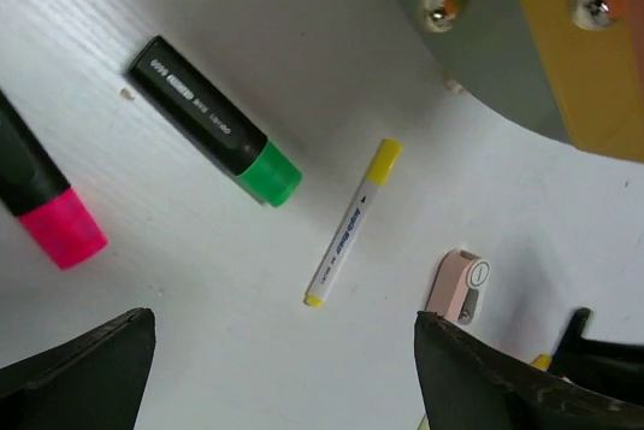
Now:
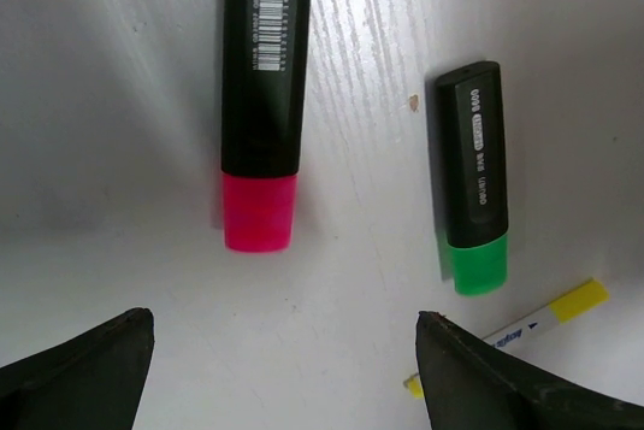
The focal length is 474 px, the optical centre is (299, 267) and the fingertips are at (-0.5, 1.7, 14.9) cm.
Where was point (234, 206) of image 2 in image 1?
[41, 237]
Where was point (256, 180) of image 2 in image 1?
[40, 208]
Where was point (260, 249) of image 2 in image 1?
[84, 257]
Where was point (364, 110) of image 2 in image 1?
[95, 119]
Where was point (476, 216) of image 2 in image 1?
[229, 143]
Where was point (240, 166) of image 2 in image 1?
[21, 206]
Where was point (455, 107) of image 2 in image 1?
[150, 79]
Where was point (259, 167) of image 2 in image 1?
[35, 198]
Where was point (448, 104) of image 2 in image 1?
[144, 80]
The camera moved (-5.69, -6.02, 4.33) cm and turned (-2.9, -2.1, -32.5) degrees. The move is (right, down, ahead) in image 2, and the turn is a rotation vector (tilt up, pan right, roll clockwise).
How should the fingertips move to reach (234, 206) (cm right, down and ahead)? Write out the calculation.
Same point in image 1: (41, 237)
Lens distortion: small
With the camera's turn undone = (41, 237) rotated by (2.9, 2.1, 32.5) degrees = (122, 86)
Disparity in y = 86 − 206 = -120 px
Pixels from centre = 86 − 267 = -181 px
Depth = (focal length × move down − pixels from centre × move ahead) / disparity = (474 × (-6.02) − (-181) × 4.33) / (-120) = (-2853.48 − (-783.73)) / (-120) = -2069.75 / (-120) = 17.2 cm
Right of the camera = (x − centre x) × depth / focal length = (234 − 299) × 17.2 / 474 = -2.4 cm
Down from the camera = (y − centre y) × depth / focal length = (206 − 267) × 17.2 / 474 = -2.2 cm
Offset = (right, down, depth) − fingertips = (-2.4, -2.2, 17.2) − (-0.5, 1.7, 14.9) = (-1.9, -3.9, 2.3) cm
Between the fingers? no
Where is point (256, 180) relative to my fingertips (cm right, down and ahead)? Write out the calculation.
Same point in image 1: (40, 208)
Lens distortion: small
With the camera's turn undone = (40, 208) rotated by (2.9, 2.1, 32.5) degrees = (136, 61)
Disparity in x = 136 − 256 = -120 px
Pixels from centre = 136 − 299 = -163 px
Depth = (focal length × move right − pixels from centre × move ahead) / disparity = (474 × (-5.69) − (-163) × 4.33) / (-120) = (-2697.06 − (-705.79)) / (-120) = -1991.27 / (-120) = 16.6 cm
Right of the camera = (x − centre x) × depth / focal length = (256 − 299) × 16.6 / 474 = -1.5 cm
Down from the camera = (y − centre y) × depth / focal length = (180 − 267) × 16.6 / 474 = -3.0 cm
Offset = (right, down, depth) − fingertips = (-1.5, -3.0, 16.6) − (-0.5, 1.7, 14.9) = (-1.0, -4.7, 1.7) cm
Between the fingers? no
